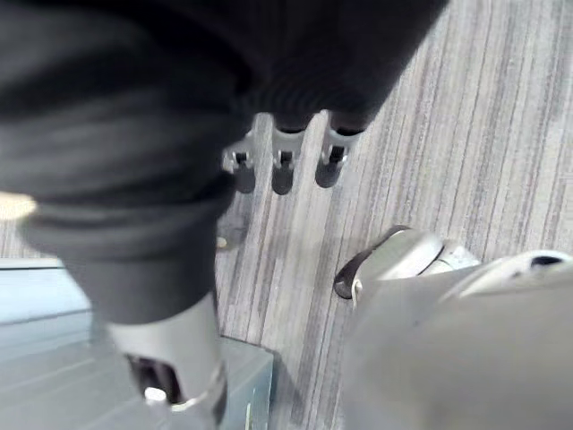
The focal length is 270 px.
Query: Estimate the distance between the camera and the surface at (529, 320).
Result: approximately 8.4 cm
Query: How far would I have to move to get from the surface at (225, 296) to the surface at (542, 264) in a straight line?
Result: approximately 62.1 cm
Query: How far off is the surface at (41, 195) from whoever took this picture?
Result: approximately 4.5 cm
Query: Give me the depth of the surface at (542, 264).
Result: approximately 11.1 cm
